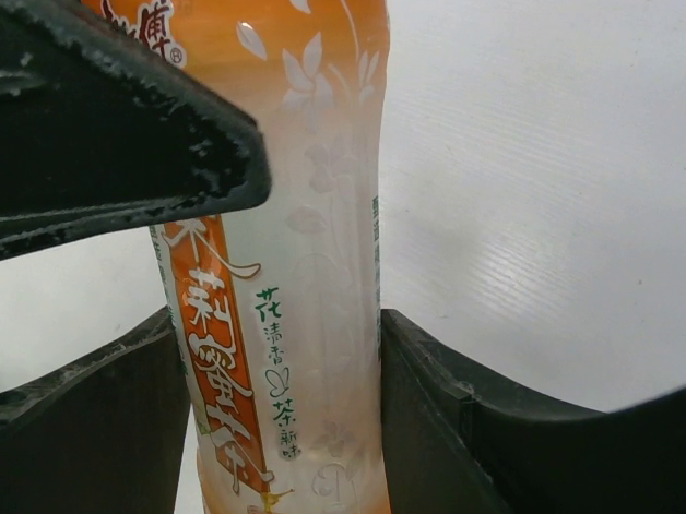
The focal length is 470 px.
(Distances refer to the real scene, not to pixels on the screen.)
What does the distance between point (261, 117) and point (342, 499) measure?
0.303 ft

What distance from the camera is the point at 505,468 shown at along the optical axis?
0.194 ft

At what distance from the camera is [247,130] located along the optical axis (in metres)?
0.071

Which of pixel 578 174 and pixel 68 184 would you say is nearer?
pixel 68 184

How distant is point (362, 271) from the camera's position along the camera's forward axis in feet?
0.324

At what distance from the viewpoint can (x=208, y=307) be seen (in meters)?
0.093

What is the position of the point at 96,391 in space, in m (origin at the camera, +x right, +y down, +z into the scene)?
(-0.040, 0.022, 0.073)

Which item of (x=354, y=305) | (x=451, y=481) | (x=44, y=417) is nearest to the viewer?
(x=44, y=417)

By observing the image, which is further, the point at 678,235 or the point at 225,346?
the point at 678,235

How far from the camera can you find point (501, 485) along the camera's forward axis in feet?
0.199

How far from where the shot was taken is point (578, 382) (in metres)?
0.306

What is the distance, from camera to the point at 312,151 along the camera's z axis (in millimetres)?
83

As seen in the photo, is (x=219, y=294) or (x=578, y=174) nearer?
(x=219, y=294)

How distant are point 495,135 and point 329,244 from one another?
283 millimetres

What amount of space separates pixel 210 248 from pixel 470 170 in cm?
28.5

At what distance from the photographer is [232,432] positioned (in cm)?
10.5

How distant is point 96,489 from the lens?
0.066 metres

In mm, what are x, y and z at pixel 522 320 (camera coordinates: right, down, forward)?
(116, 41, 320)

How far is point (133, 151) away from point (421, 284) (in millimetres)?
290

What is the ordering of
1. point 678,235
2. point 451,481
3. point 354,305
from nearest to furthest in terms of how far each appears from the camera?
point 451,481
point 354,305
point 678,235

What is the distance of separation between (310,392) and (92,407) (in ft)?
0.156

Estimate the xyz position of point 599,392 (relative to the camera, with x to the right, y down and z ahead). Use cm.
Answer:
(15.5, 8.2, 30.2)
